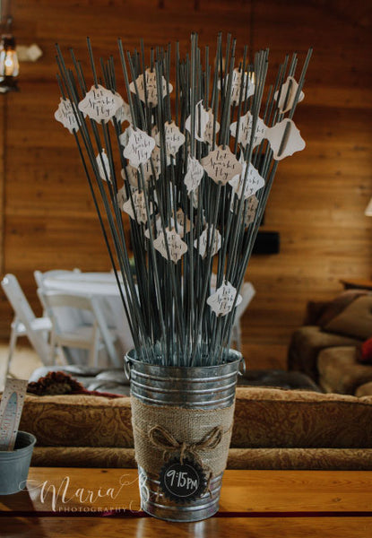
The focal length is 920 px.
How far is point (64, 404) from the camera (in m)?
2.293
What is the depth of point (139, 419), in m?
1.748
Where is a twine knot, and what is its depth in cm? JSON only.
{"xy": [184, 446], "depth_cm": 168.8}
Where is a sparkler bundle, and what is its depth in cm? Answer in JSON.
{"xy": [179, 179], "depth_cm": 174.6}
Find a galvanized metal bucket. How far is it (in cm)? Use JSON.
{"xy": [181, 396], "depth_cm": 169.1}
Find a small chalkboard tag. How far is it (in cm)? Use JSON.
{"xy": [183, 480], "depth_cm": 169.3}
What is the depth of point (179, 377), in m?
1.690
